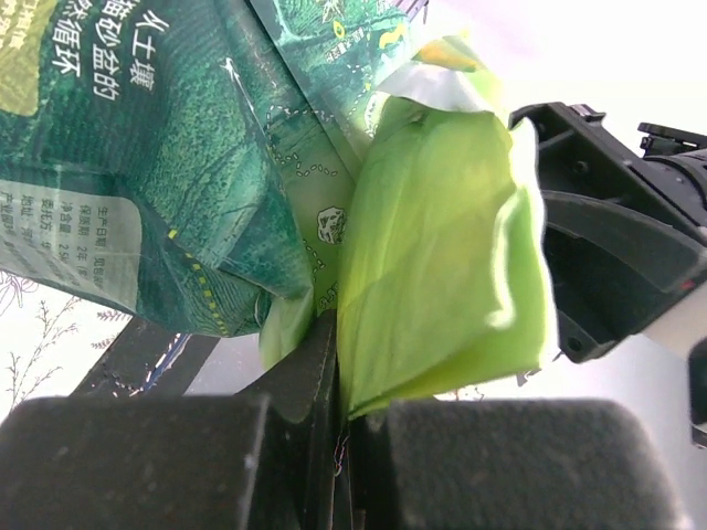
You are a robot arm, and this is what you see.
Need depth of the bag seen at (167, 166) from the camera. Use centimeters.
9.7

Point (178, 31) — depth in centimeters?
9.2

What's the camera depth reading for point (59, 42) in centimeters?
8.8

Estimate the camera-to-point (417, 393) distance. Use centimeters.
7.4

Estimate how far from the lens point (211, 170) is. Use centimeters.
9.7

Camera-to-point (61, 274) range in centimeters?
10.9

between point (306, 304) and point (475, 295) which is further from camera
point (306, 304)

